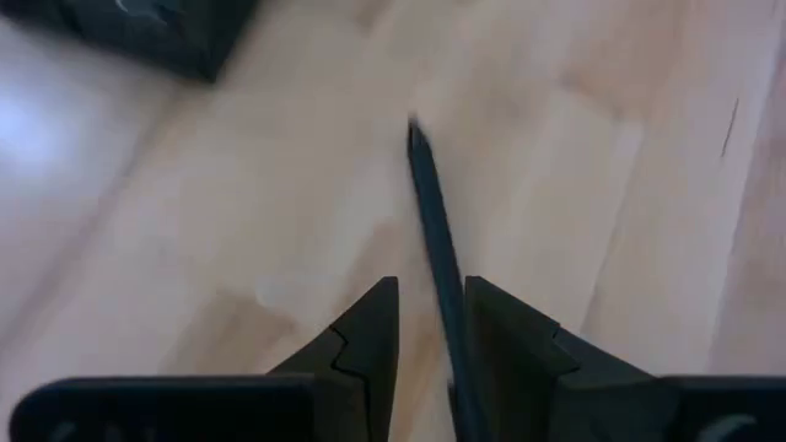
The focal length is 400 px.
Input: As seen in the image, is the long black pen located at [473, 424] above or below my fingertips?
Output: below
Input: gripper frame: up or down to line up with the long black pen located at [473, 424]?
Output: down
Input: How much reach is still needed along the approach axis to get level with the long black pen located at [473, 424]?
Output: 0.6 centimeters
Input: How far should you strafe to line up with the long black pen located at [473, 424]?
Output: 1.6 centimeters right
